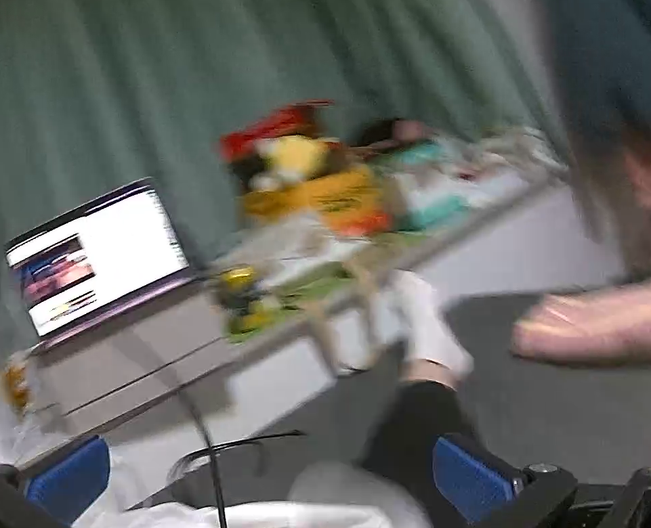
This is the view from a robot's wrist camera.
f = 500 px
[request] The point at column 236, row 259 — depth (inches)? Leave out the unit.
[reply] 47.4
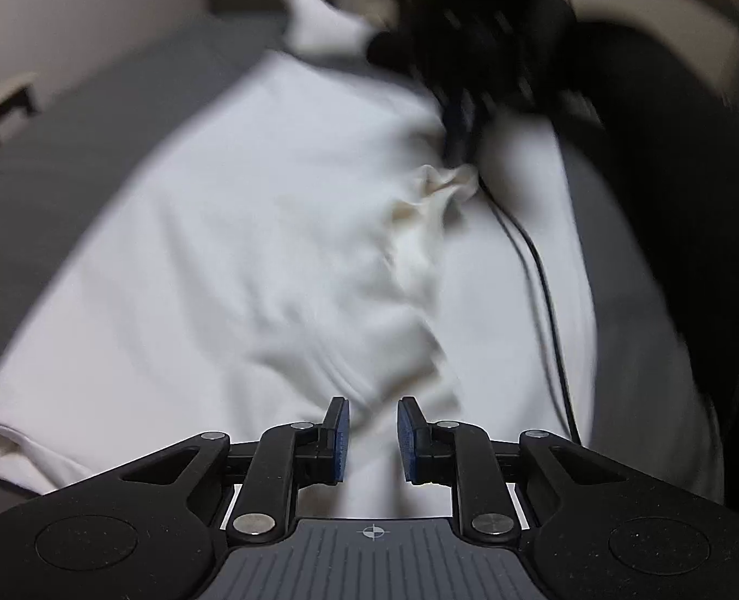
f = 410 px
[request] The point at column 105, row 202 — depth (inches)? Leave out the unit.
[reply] 11.4
